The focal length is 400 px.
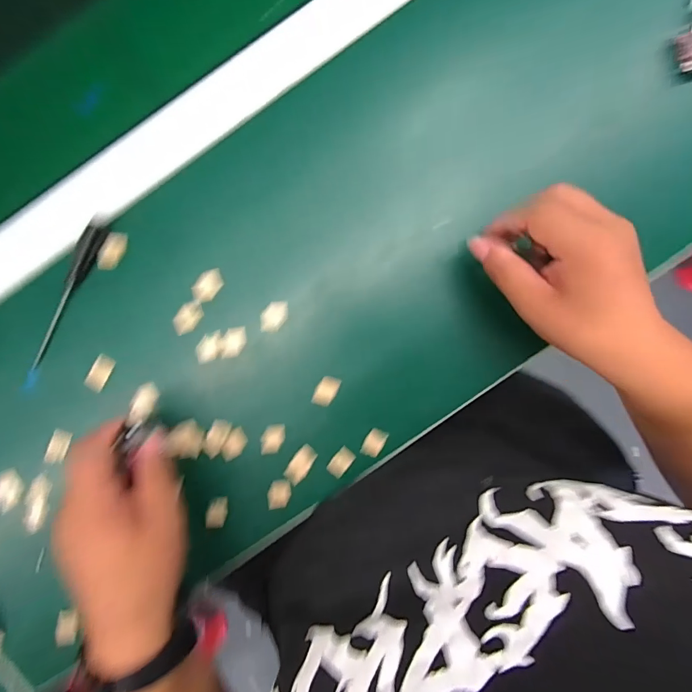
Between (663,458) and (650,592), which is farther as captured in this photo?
(663,458)

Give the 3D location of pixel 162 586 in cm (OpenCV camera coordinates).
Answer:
(-12.4, 16.3, 27.3)

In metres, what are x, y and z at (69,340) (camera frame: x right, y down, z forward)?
(-0.232, -0.005, 0.338)

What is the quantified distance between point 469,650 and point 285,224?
14.76 inches

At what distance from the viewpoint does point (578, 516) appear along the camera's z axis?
0.24m

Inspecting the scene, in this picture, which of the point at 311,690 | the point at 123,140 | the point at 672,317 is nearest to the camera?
the point at 311,690

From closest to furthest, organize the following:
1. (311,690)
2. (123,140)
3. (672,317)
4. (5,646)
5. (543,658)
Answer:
(543,658)
(311,690)
(123,140)
(5,646)
(672,317)

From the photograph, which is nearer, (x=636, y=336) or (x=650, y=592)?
(x=650, y=592)

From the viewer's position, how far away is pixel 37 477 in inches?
13.76

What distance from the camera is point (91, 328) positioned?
0.34m

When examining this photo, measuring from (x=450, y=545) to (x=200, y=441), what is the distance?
216mm

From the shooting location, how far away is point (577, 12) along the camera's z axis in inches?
13.42

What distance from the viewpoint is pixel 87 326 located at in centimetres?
33.9

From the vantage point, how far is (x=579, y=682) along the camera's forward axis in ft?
0.57

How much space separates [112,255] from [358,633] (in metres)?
0.33

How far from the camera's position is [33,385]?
33.9cm

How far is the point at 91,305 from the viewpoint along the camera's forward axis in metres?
0.34

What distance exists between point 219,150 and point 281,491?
1.003ft

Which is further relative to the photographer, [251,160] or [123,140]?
[251,160]

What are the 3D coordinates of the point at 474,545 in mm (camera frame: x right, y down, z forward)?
(81, 127, 255)

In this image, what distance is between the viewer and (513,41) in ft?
1.21

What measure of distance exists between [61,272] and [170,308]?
0.09 metres
